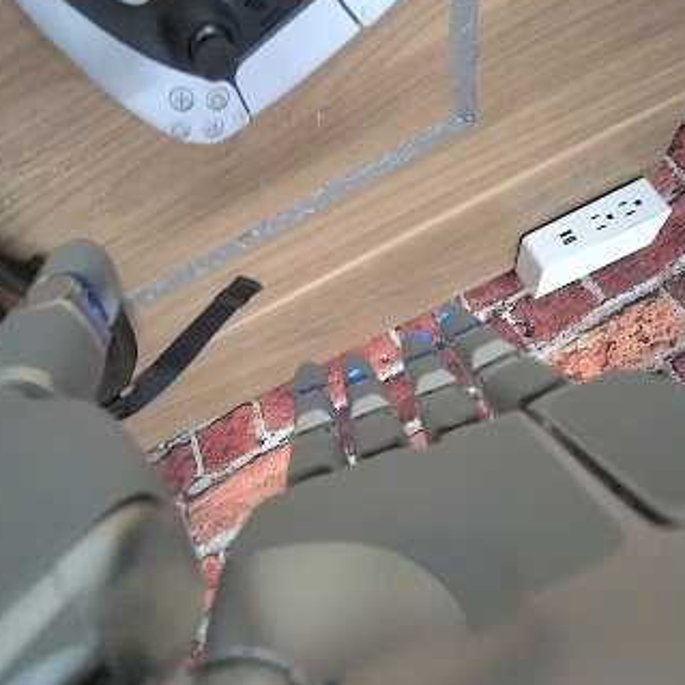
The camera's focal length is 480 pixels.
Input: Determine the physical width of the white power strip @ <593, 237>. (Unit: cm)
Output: Roughly 7.1 cm.
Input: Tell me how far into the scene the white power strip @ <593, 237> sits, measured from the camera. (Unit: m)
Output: Roughly 0.508 m.
